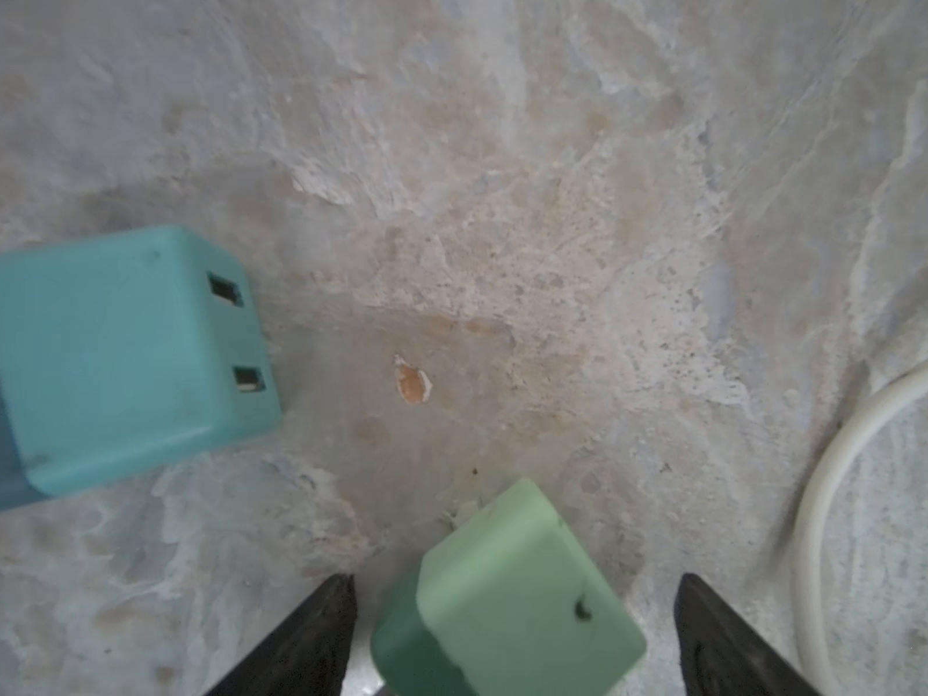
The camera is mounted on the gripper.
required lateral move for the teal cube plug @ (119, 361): left
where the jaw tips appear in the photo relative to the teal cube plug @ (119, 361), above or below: below
